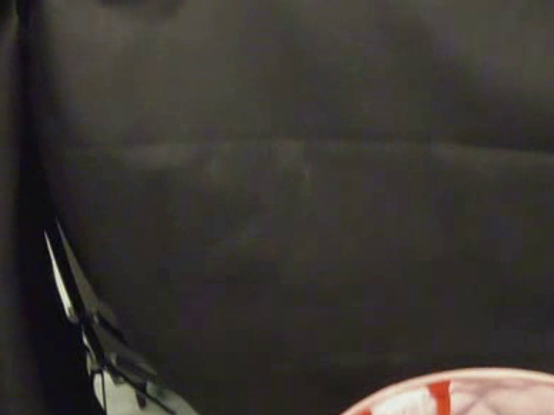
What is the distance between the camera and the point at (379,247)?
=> 57.4 centimetres.
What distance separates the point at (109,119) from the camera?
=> 50.5 centimetres.
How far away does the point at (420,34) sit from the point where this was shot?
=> 45.4 centimetres.
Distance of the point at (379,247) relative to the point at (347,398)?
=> 33.4 centimetres.
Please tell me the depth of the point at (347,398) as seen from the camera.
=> 70.2 centimetres.
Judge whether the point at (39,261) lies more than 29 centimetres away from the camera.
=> Yes.
